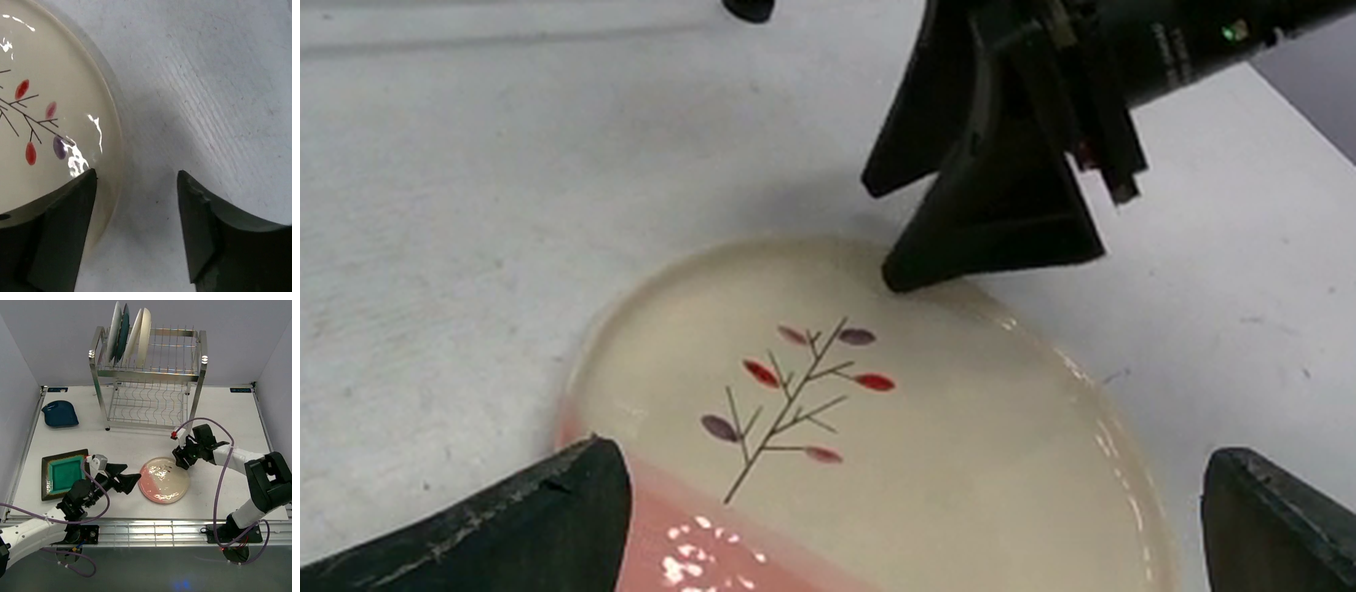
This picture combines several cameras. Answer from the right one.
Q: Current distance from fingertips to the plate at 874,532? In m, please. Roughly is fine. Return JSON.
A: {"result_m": 0.19}
